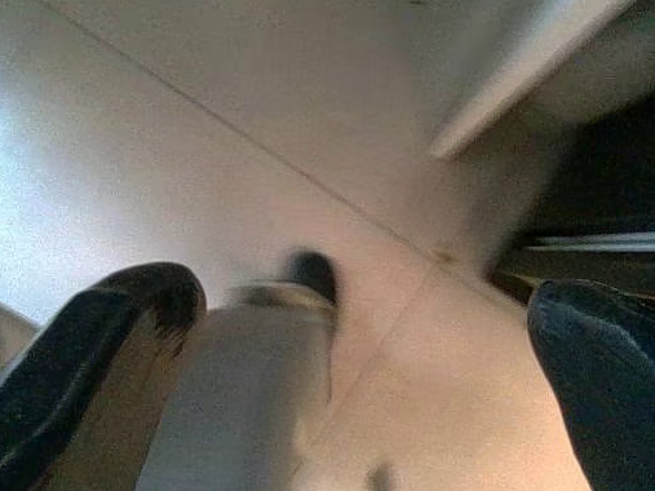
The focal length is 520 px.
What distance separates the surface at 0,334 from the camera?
The surface at 0,334 appears at a camera distance of 30.7 centimeters.
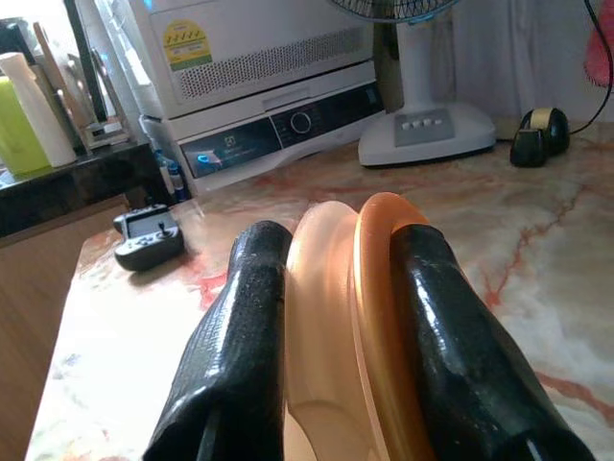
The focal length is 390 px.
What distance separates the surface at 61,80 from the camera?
The surface at 61,80 appears at a camera distance of 83.8 centimeters.
